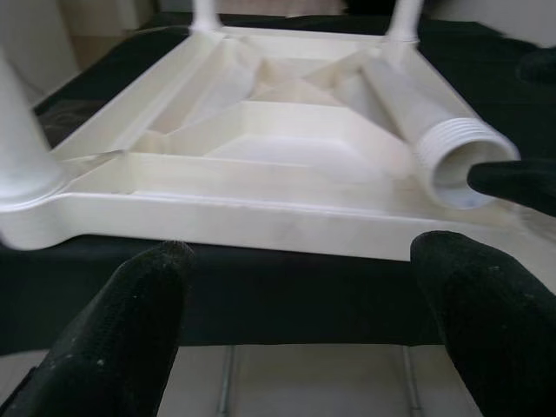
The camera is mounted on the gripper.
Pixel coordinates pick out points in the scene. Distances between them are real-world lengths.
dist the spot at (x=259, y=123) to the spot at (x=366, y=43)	31cm
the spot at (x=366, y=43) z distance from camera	55cm
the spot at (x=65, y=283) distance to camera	23cm
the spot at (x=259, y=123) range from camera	34cm
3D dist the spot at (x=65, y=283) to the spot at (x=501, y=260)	25cm
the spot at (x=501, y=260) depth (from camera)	7cm
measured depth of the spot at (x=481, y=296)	7cm
